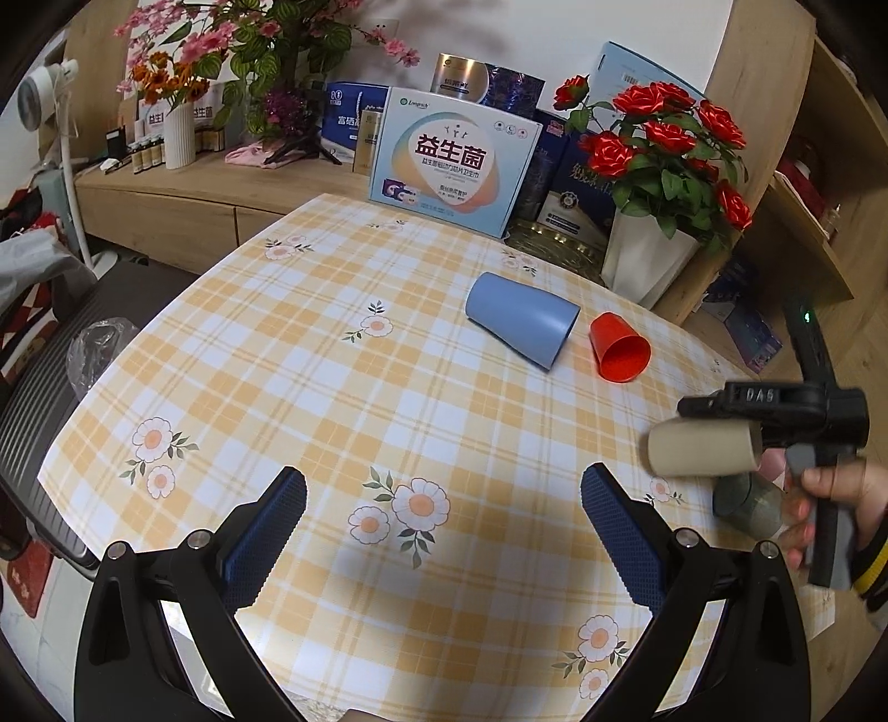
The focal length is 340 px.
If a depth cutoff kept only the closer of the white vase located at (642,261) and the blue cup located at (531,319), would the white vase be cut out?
Yes.

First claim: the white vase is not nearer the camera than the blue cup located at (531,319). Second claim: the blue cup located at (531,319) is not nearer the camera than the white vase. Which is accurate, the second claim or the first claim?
The first claim.

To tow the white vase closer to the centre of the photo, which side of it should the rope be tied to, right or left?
Left.

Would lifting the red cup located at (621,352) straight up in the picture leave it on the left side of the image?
No.

